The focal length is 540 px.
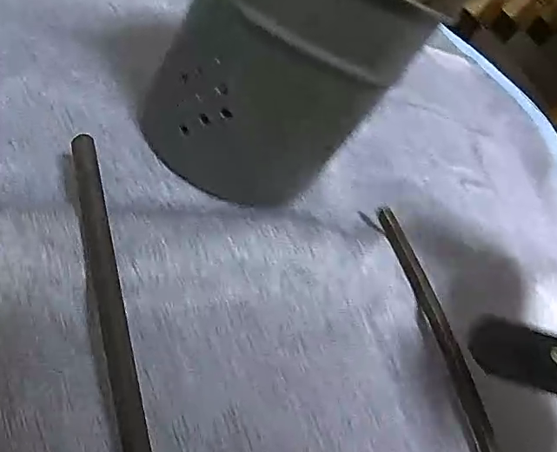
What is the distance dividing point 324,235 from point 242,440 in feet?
0.33

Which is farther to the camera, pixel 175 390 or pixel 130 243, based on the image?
pixel 130 243

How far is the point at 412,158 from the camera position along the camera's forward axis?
1.061 feet

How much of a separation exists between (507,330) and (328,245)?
3.15 inches

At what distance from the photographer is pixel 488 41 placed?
2.82 m

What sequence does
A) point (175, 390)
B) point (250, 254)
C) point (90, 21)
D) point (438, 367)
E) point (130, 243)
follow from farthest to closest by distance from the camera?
point (90, 21), point (438, 367), point (250, 254), point (130, 243), point (175, 390)

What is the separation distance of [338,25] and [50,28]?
5.83 inches

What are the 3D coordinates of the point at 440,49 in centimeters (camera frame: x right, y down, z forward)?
(18.2, -19.8, 54.4)

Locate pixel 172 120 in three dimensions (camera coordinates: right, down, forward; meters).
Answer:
(-0.037, -0.040, 0.194)

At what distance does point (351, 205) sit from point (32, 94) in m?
0.15

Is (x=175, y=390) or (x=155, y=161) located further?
(x=155, y=161)

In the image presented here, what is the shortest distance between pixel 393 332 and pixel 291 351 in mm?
55

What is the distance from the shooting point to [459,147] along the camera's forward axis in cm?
38.4

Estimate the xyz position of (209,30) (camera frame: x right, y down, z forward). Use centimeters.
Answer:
(-1.9, -6.6, 17.1)

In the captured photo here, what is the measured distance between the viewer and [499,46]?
9.247ft

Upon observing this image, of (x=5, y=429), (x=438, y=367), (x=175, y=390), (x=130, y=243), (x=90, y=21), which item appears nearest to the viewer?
(x=5, y=429)

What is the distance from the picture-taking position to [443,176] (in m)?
0.33

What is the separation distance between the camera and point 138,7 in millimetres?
280

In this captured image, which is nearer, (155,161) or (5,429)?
(5,429)

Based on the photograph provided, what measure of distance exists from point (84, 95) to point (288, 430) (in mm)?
152

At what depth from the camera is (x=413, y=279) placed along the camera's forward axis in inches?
9.38

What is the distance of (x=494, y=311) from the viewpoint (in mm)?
270

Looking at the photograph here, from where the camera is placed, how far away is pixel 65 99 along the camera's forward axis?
0.657 ft
